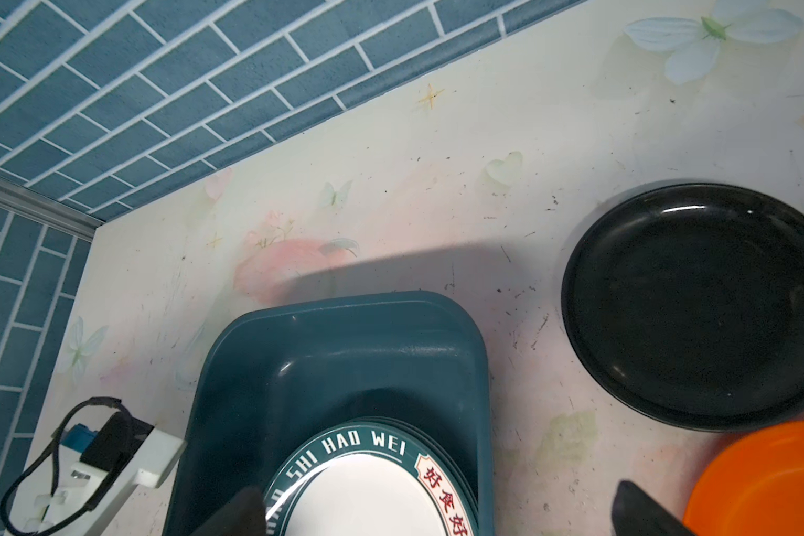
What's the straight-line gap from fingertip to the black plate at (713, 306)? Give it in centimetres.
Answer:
23.0
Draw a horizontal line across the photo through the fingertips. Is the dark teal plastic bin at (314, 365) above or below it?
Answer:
above
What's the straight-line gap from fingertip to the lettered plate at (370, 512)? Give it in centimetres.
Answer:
20.3
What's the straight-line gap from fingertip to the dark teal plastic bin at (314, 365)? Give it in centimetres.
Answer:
26.9
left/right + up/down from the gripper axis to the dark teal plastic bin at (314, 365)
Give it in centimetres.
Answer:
left: 11.0; down: 11.8
